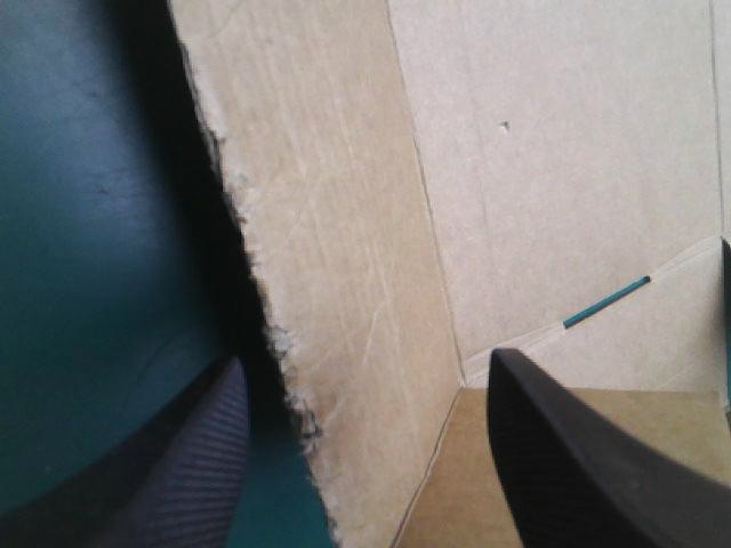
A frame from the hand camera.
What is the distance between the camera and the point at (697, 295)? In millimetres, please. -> That's 284 mm.
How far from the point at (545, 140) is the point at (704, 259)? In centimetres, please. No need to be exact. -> Approximately 12 cm.
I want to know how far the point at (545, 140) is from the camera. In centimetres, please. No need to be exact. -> About 22 cm from the camera.
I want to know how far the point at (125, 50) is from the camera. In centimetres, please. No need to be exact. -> It's roughly 14 cm from the lens.
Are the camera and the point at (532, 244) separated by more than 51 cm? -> nope
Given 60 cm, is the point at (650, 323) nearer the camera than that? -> yep
